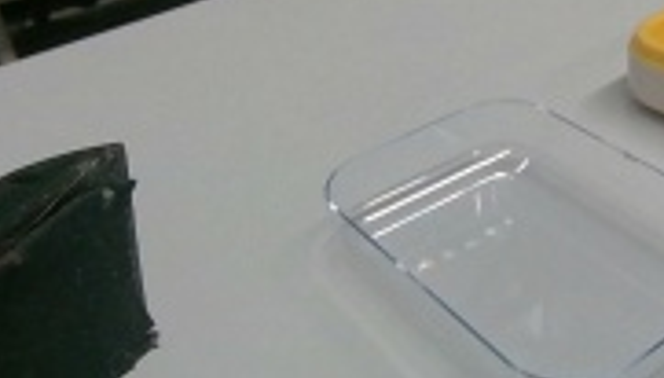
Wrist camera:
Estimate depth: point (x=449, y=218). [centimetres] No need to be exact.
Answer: 30
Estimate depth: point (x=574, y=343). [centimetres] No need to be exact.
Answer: 24
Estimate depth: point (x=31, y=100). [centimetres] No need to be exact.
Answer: 44
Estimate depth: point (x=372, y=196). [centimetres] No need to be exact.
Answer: 31
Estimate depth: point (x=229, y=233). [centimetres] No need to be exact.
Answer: 32
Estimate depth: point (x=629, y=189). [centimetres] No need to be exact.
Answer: 28
